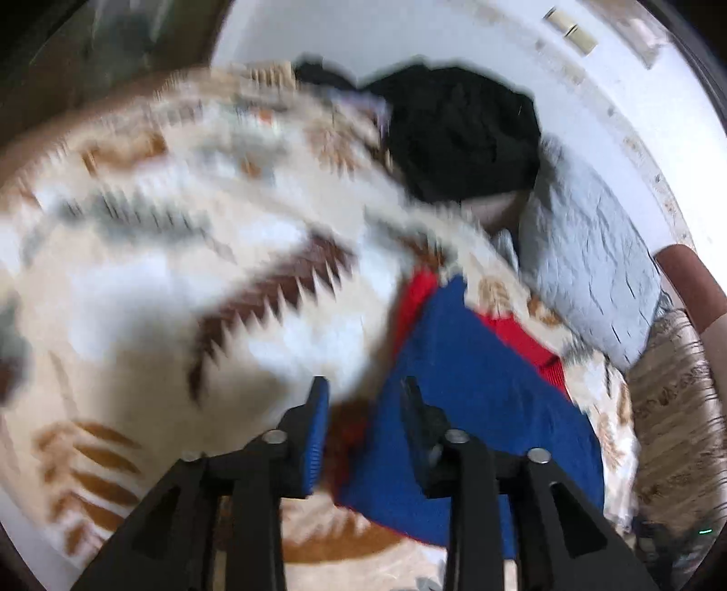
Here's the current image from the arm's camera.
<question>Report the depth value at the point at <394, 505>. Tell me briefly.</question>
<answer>Roughly 5.0 in from the viewpoint.</answer>
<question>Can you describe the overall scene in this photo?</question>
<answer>A bed or similar soft surface is covered with a cream fabric printed with brown and grey leaves. A folded blue and red cloth lies on it, with a dark bundle of fabric and a grey pillow or cushion further back. Two black gripper fingers reach in from the bottom edge.</answer>
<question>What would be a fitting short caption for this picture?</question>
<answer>Robot gripper over folded blue cloth</answer>
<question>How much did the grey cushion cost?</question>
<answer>The photo can't tell us that.</answer>
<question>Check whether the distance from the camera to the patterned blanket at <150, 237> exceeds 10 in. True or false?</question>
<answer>false</answer>
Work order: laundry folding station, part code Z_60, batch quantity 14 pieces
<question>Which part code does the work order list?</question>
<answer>Z_60</answer>
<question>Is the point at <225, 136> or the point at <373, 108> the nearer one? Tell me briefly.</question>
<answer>The point at <225, 136>, by the look of it.</answer>
